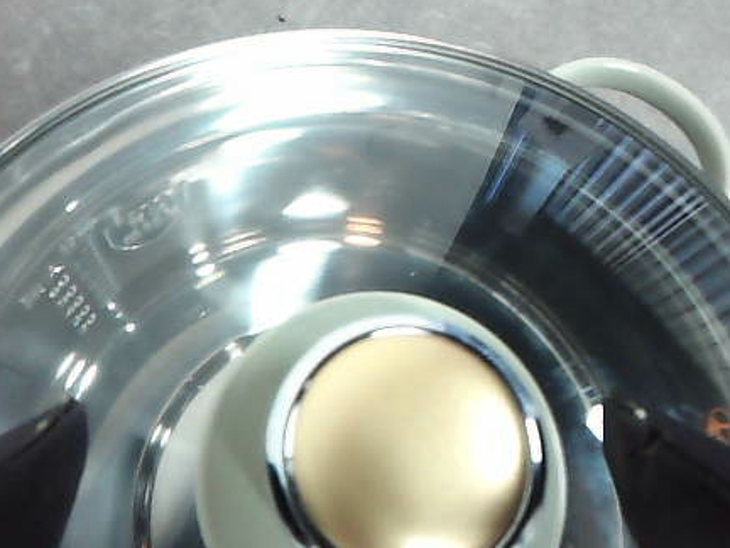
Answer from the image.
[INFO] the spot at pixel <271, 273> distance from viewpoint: 26cm
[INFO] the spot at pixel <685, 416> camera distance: 23cm
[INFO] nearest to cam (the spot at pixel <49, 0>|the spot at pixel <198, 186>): the spot at pixel <198, 186>
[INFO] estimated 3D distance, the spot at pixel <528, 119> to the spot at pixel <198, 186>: 10cm
